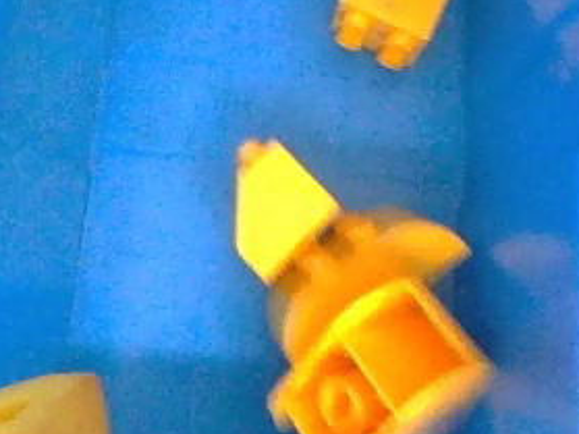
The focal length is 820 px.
Operator: Along the viewing direction, how far away is the surface at (449, 304)?
Robot: The surface at (449, 304) sits about 27.8 cm away.
Operator: What depth does the camera see the surface at (81, 113) at?
Robot: Close to 25.2 cm.
Operator: Distance of the surface at (405, 25) from the lens?
Robot: 25.6 cm, roughly.
Operator: How far away from the viewer does the surface at (214, 204) sit?
Robot: Estimated at 28.0 cm.
Operator: How far is the surface at (524, 395) to the surface at (214, 204)?
Robot: They're about 12.0 cm apart.
Operator: how far is it the surface at (449, 304) to the surface at (81, 113)
Robot: I'd say 13.5 cm.
Operator: What distance is the surface at (524, 395) from the camera at?
Robot: Close to 21.1 cm.
Operator: The surface at (127, 302): more than 18 cm from the lens or not? Reply YES or NO.
Robot: YES
